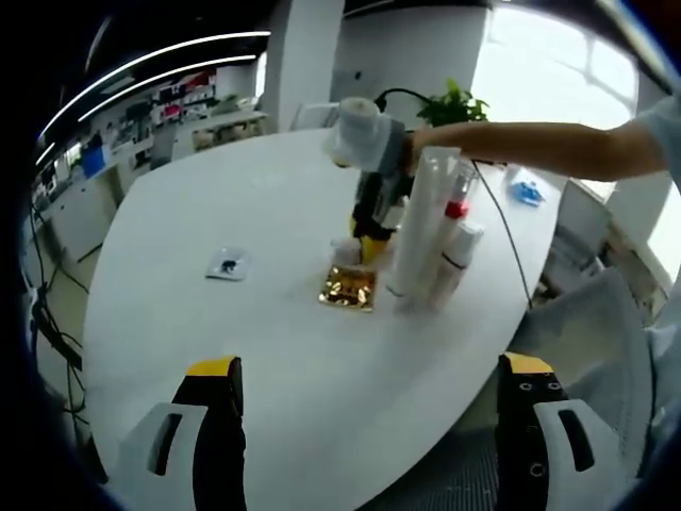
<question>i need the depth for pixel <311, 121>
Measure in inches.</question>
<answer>Around 42.7 in.</answer>
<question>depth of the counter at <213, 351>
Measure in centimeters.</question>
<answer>Around 18.7 cm.</answer>
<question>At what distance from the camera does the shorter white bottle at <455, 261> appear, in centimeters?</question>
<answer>Around 21.1 cm.</answer>
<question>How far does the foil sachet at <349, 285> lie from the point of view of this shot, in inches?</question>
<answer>Around 11.0 in.</answer>
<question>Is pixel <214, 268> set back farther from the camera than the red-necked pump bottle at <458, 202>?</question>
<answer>Yes.</answer>
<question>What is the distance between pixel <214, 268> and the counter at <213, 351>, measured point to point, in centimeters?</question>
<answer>Around 12.9 cm.</answer>
